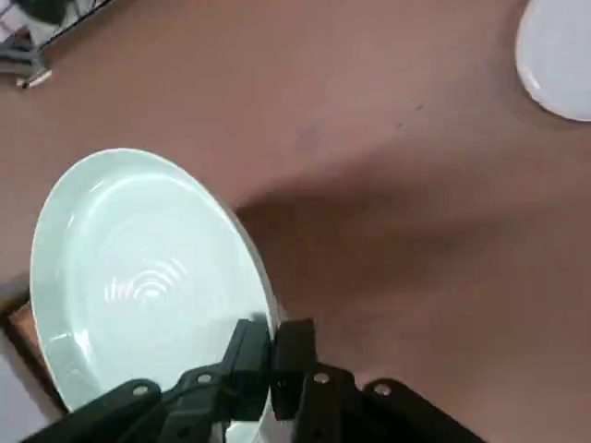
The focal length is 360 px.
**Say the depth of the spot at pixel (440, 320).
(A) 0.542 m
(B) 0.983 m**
(A)

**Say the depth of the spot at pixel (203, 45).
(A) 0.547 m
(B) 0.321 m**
(A)

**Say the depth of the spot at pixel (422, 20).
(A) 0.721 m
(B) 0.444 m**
(B)

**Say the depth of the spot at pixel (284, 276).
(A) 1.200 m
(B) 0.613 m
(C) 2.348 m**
(B)

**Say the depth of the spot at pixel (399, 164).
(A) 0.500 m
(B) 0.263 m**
(A)

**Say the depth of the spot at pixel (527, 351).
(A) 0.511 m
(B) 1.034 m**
(A)

